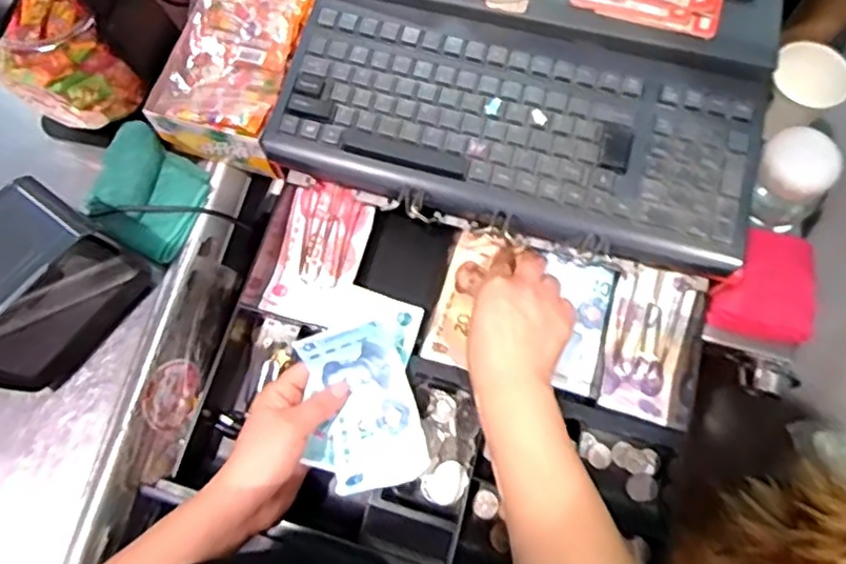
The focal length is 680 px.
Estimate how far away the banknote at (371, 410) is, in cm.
50.8
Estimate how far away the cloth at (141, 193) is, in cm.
68.2
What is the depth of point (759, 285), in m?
0.599
